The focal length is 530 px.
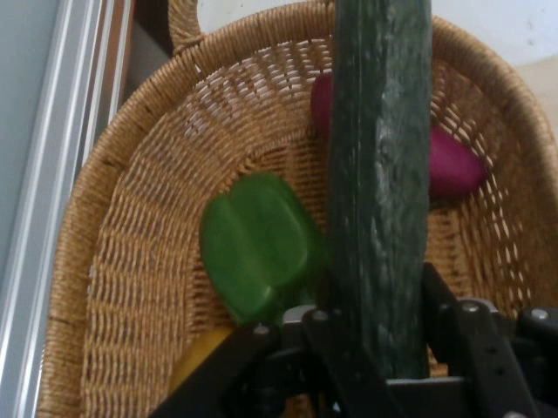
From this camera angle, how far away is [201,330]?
32.1 cm

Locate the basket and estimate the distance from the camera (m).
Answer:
(131, 286), 0.325 m

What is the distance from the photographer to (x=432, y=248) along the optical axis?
0.294 meters

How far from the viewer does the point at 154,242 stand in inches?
13.40

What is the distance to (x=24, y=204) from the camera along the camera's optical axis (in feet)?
1.304

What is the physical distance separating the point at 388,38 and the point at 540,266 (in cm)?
13.4

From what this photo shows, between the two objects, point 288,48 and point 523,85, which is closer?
point 523,85

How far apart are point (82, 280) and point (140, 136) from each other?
9.6cm

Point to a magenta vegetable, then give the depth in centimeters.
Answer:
(454, 164), 27.4 centimeters

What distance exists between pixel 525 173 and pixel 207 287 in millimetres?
192

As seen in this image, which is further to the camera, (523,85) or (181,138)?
(181,138)

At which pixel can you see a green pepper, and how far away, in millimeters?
[257,246], 264 millimeters

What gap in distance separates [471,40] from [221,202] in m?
0.148

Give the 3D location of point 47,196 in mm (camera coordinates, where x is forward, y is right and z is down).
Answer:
(397, -173, -9)

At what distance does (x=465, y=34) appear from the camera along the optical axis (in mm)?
257

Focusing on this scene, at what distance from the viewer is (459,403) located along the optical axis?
0.108m

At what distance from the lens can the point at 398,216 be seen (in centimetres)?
15.8

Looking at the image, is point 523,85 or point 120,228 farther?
point 120,228

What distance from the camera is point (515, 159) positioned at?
247 millimetres

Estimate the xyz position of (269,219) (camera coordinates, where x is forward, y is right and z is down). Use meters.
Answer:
(0.268, -0.005, 0.005)

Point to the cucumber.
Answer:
[380, 174]
